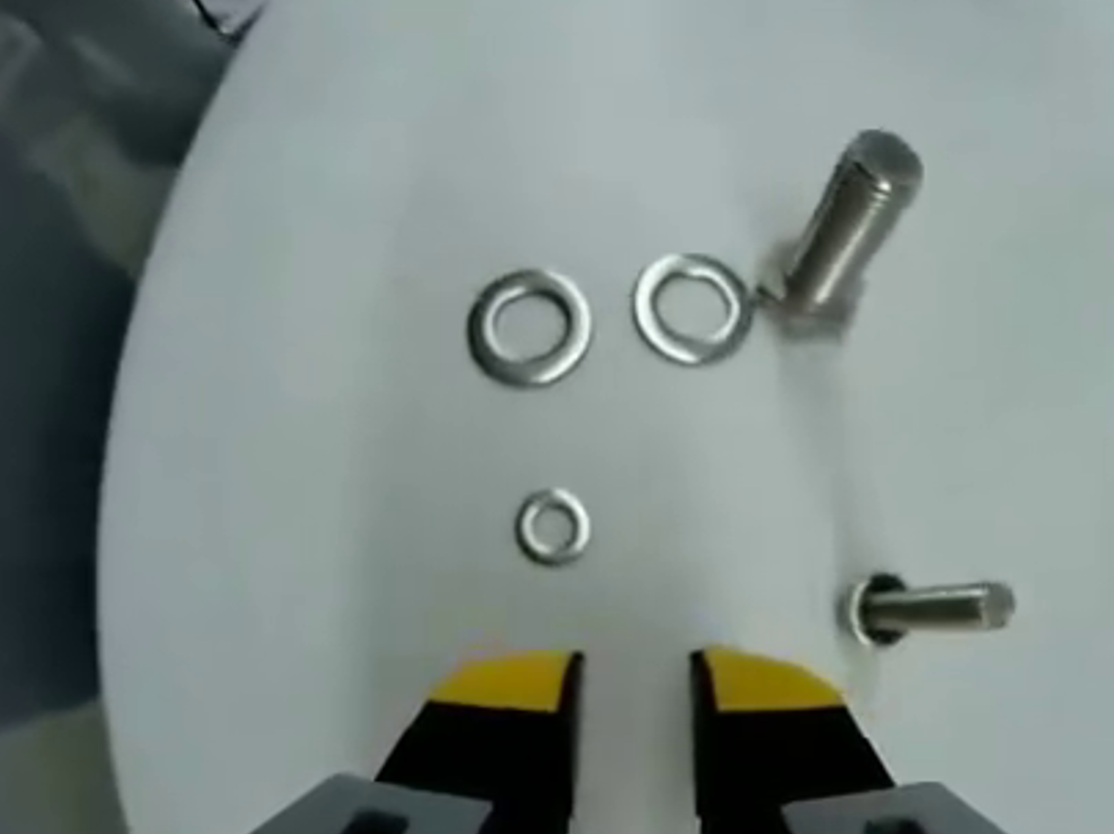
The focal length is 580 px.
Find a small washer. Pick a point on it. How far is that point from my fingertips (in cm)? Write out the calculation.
Where the fingertips would meet: at (631, 662), depth ≈ 12.5 cm
Small washer: at (557, 527), depth ≈ 14.5 cm
Forward = object depth - fingertip depth = 14.5 - 12.5 = 2.0 cm
Right of the fingertips ≈ -1.9 cm
Down from the fingertips ≈ -2.8 cm
Straight-line distance = √(forward² + right² + down²) = √(2.0² + (-1.9)² + (-2.8)²) = 3.9 cm
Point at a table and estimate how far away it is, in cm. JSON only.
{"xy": [402, 53], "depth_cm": 21.1}
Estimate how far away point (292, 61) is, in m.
0.213
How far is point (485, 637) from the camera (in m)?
0.135
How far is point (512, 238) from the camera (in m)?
0.175
